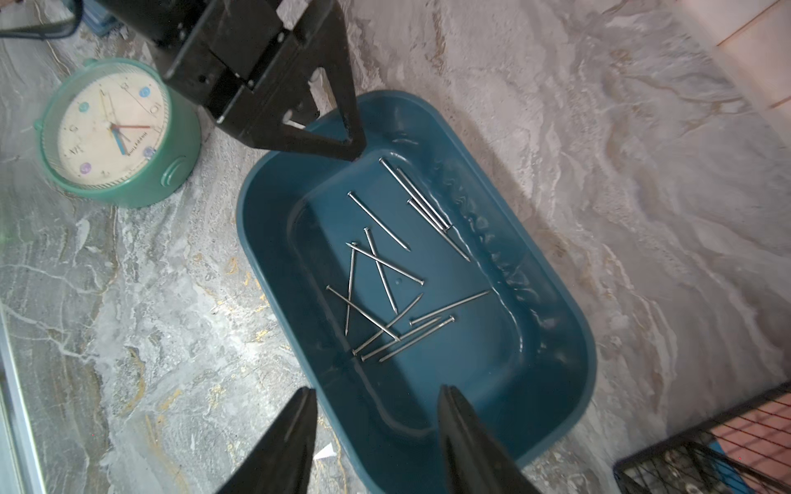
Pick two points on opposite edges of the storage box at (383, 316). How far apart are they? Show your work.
Real size ≈ 16.8 cm
Edge pixels: (302, 367), (525, 230)
Size in the image = sqrt((525 - 302)^2 + (367 - 230)^2) = 262 px
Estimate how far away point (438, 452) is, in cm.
20.5
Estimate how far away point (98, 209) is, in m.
0.27
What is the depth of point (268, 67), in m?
0.11
